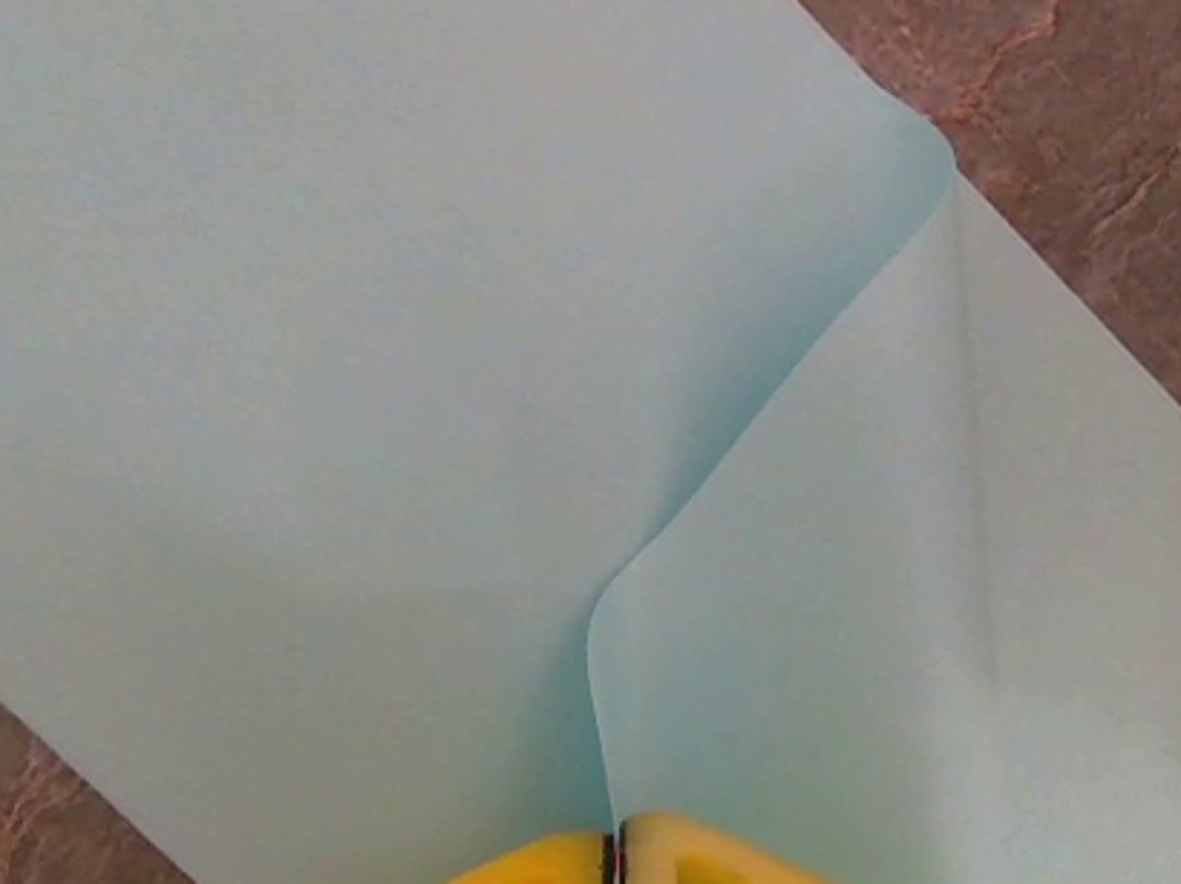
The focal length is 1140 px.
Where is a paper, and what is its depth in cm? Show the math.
Position in the image: (295, 200)
Endpoints: (176, 862), (888, 100)
Apparent size = √((888 - 176)² + (862 - 100)²) = 1043 px
Physical size ≈ 9.4 cm
Distance = focal length · physical size / apparent size = 1140 · 9.4 / 1043 = 10.3 cm
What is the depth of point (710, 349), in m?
0.10
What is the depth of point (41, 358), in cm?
9.2
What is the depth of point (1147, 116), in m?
0.12
